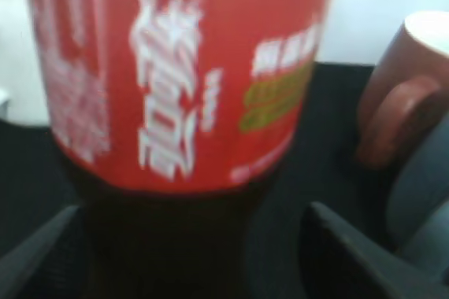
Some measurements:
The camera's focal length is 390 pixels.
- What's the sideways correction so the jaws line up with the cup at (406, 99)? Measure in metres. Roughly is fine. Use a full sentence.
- To be in line with the cup at (406, 99), the fingertips should slide 0.11 metres right.
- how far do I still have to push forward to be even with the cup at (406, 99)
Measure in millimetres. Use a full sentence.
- Ignoring sideways offset, the cup at (406, 99) is ahead of the fingertips along the gripper's pointing direction by 99 millimetres.
